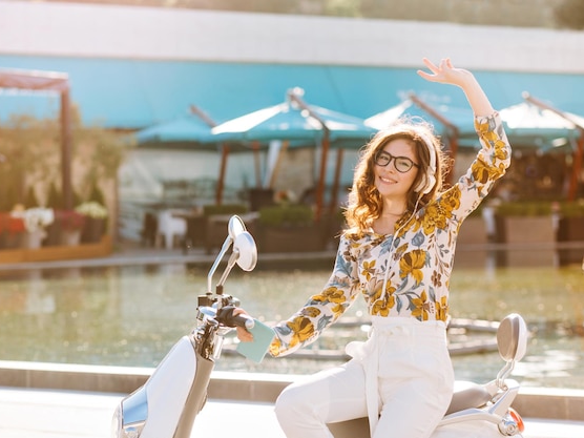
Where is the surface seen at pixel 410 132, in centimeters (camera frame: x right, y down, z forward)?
(36, -26, 325)

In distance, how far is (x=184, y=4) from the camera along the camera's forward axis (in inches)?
1177

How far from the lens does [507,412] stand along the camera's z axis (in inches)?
122

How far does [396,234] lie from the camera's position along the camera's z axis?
3.17m

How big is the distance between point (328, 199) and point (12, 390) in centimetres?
2021

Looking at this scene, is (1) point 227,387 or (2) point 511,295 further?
(2) point 511,295

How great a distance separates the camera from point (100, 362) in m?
7.77

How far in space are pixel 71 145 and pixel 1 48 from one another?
3.97m

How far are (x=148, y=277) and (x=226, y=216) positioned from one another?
4557 mm

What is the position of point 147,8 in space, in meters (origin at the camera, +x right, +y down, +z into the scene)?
(-3.45, -5.02, 25.48)

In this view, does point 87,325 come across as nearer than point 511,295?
Yes

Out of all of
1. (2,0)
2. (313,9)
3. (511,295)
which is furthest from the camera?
(313,9)

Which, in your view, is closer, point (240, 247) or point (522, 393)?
point (240, 247)

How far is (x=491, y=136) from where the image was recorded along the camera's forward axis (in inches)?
129

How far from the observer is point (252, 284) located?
1372cm

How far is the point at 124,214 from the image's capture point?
2399 cm

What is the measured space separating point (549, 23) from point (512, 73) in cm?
278

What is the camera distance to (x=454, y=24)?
1121 inches

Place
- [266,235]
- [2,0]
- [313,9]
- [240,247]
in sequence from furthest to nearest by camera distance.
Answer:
1. [313,9]
2. [2,0]
3. [266,235]
4. [240,247]

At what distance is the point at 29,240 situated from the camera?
58.6ft

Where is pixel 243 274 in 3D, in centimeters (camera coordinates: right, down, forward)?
(-71, 80, 1545)

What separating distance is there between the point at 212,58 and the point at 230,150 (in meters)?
2.40

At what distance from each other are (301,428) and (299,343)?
0.34m
